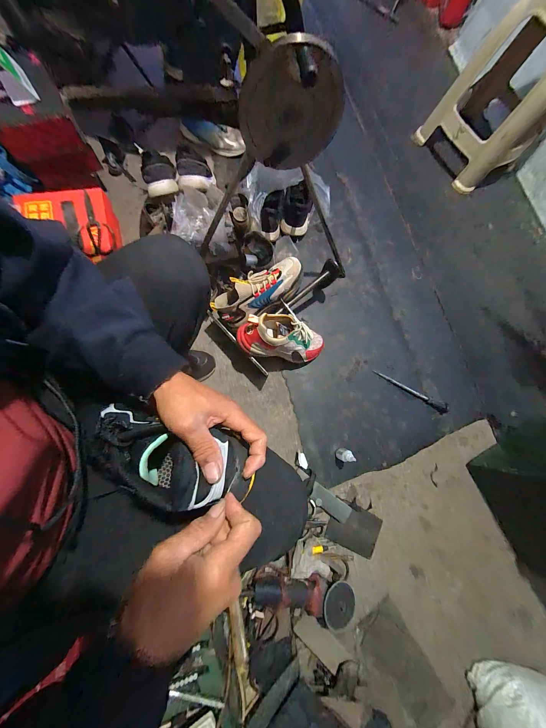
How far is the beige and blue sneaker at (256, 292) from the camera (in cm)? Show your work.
Edge pixels: (214, 313), (301, 266)
Real size parallel to the image plane ≈ 26.6 cm
Size in the image = √((301 - 214)² + (313 - 266)²) = 99 px
Focal length ≈ 250 px
Depth = focal length × real size / size in the image = 250 × 26.6 / 99 = 67.2 cm
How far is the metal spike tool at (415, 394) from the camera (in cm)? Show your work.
Edge pixels: (374, 374), (448, 410)
Real size parallel to the image plane ≈ 26.4 cm
Size in the image = √((448 - 374)² + (410 - 374)²) = 82 px
Depth = focal length × real size / size in the image = 250 × 26.4 / 82 = 80.5 cm
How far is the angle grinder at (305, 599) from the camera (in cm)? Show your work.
Edge pixels: (246, 586), (353, 615)
Real size parallel to the image plane ≈ 27.4 cm
Size in the image = √((353 - 246)² + (615 - 586)²) = 111 px
Depth = focal length × real size / size in the image = 250 × 27.4 / 111 = 61.7 cm
